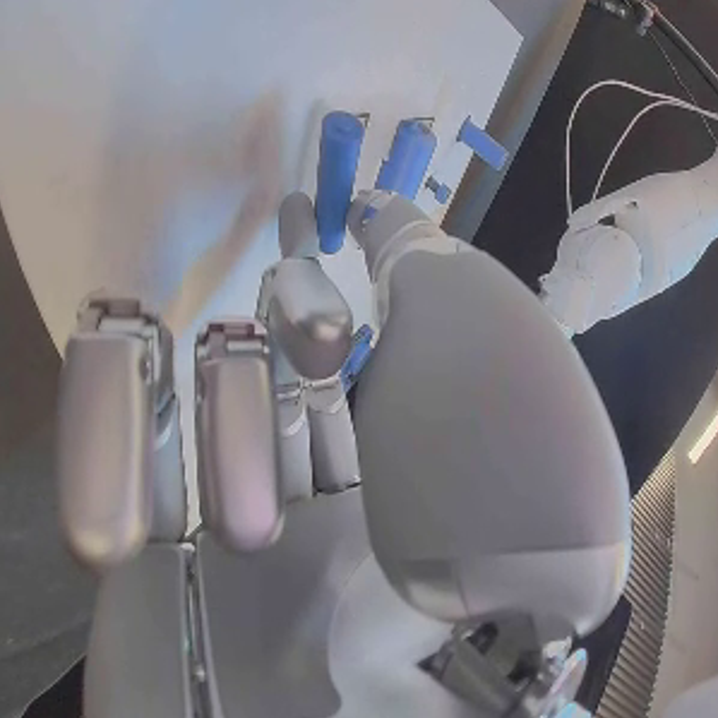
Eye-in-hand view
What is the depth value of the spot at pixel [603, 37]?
39.9 cm
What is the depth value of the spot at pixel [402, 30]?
11.7 cm
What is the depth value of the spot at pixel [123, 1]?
4.2 cm
